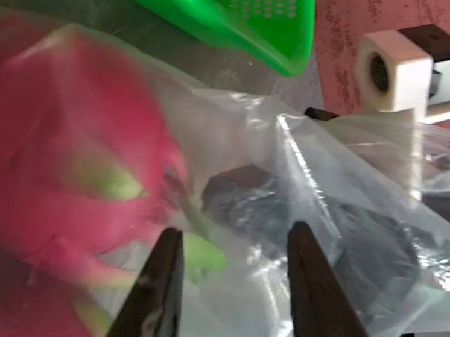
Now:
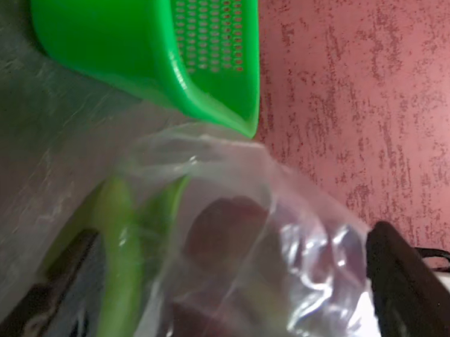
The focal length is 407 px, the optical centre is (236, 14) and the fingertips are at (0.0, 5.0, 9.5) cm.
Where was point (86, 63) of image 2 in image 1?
out of view
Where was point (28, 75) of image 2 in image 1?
out of view
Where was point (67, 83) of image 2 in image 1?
[110, 3]
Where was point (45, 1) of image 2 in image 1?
out of view
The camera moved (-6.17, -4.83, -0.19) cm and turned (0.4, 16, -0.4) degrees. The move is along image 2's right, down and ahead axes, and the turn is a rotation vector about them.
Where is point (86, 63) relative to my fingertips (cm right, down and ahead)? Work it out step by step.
Same point in image 1: out of view, so can't triangulate
Depth ~ 23.1 cm
Right of the camera ~ -8.5 cm
Down from the camera ~ 2.6 cm
From the fingertips = (right, down, depth) - fingertips = (-8.5, 2.6, 23.1) - (0.0, 5.0, 9.5) = (-8.5, -2.4, 13.6) cm
Is that point where the fingertips would close? no
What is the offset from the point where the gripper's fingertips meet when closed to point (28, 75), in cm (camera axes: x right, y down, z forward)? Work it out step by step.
Same point in image 1: out of view, so can't triangulate
Depth ~ 22.8 cm
Right of the camera ~ -11.7 cm
Down from the camera ~ 3.2 cm
From the fingertips = (right, down, depth) - fingertips = (-11.7, 3.2, 22.8) - (0.0, 5.0, 9.5) = (-11.7, -1.8, 13.3) cm
Is that point where the fingertips would close? no
